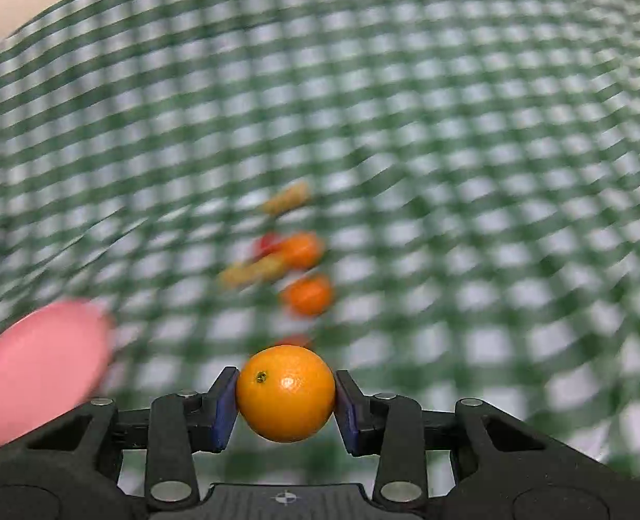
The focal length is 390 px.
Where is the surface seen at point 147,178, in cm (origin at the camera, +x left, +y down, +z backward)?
(27.2, -13.4, -57.1)

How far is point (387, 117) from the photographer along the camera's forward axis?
0.541m

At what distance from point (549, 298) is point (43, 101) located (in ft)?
2.614

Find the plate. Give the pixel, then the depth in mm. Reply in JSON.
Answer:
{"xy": [41, 370], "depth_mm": 323}

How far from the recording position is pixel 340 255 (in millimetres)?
412

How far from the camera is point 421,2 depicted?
0.538m

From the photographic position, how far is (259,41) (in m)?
0.557

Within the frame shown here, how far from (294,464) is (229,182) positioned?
0.425m

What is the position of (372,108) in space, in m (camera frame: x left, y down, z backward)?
(-0.081, -0.225, -0.549)

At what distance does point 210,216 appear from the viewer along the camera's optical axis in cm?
51.7

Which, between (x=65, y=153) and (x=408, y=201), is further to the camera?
(x=65, y=153)

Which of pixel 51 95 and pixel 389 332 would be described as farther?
pixel 51 95

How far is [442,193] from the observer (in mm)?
457

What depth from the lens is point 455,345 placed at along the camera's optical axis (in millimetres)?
287

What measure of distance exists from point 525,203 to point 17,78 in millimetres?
851

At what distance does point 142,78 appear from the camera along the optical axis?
1.793 feet

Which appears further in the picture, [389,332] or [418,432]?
[389,332]
